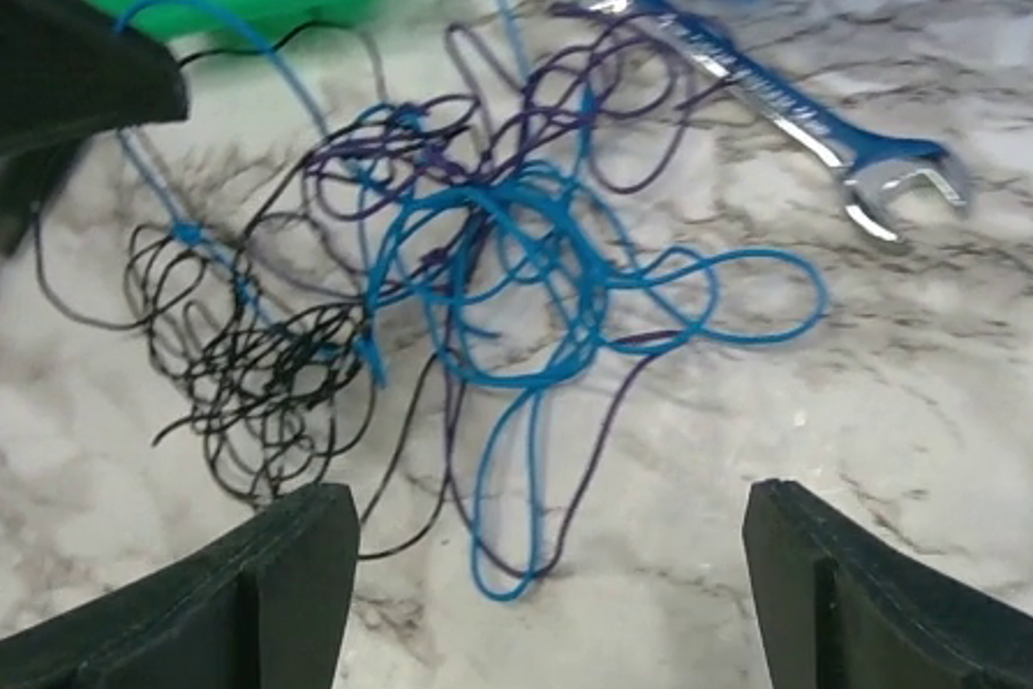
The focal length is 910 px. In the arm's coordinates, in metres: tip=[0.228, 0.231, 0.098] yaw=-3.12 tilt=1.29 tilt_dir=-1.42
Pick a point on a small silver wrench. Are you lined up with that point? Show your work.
Small silver wrench: at (874, 165)
Spot straight below the gripper: (700, 586)
Gap right in the image ≈ 0.055 m
Gap up in the image ≈ 0.103 m
Image right, in the arm's axes = (cos(yaw), sin(yaw)) = (cos(-3.12), sin(-3.12)) = (-1.000, -0.022)
Image up, in the arm's axes = (-sin(yaw), cos(yaw)) = (0.022, -1.000)
Move = gap right × image right + gap up × image up = 0.055 × (-1.000, -0.022) + 0.103 × (0.022, -1.000) = (-0.053, -0.104) m
New position = tip + move = (0.228, 0.231) + (-0.053, -0.104) = (0.175, 0.127) m
Length of the move = √((-0.053)² + (-0.104)²) = 0.117 m
Lined up (within 0.02 m)? 0.117 ≥ 0.02, so no
